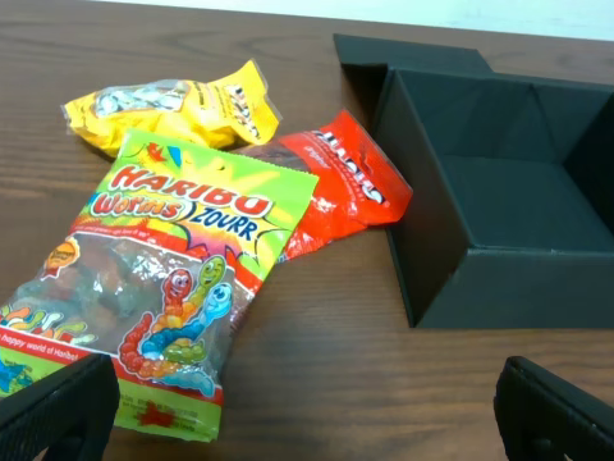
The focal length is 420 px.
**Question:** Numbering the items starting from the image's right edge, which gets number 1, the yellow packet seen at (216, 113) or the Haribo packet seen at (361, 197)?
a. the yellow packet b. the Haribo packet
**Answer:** b.

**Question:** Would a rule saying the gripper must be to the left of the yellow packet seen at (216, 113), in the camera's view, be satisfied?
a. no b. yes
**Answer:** a.

